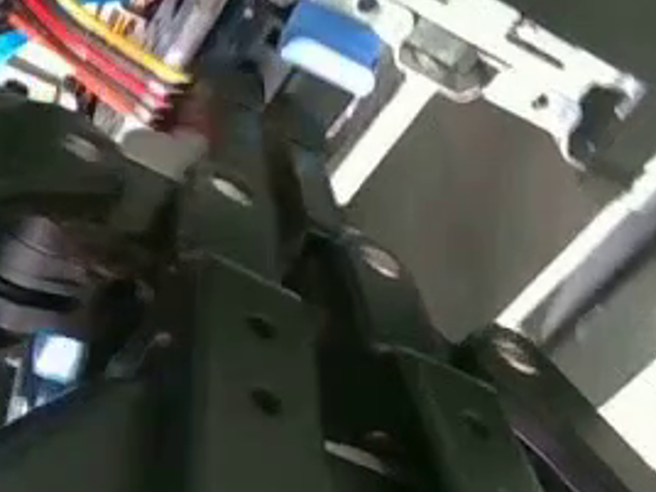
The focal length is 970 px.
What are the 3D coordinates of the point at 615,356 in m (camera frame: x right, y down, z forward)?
(0.052, 0.020, 0.190)

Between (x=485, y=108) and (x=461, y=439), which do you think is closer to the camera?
(x=461, y=439)

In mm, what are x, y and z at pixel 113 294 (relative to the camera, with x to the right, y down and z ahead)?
(-25, 6, 114)

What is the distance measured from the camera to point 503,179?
0.238 metres

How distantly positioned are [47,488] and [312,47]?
0.330 ft

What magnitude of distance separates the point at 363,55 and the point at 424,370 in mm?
72

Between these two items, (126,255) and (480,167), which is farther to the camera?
(480,167)

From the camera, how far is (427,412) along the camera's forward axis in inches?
3.89

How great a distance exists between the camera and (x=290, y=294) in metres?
0.102

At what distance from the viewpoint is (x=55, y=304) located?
0.110 m

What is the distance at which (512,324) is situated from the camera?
0.192 meters

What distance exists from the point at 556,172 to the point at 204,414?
0.143 m

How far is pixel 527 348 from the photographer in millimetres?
132

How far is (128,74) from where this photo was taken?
0.543 ft

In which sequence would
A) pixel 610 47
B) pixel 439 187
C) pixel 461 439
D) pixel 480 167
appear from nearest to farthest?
pixel 461 439 < pixel 610 47 < pixel 480 167 < pixel 439 187

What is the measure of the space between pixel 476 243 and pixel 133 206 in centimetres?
12.9

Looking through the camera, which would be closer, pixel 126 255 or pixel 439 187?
pixel 126 255

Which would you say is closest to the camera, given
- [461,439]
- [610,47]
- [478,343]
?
[461,439]

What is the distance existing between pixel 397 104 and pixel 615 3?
0.044 metres

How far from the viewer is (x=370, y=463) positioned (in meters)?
0.100

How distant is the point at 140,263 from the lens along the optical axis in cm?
11.4

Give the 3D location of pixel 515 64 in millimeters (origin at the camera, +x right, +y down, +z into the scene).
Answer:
(29, -29, 157)
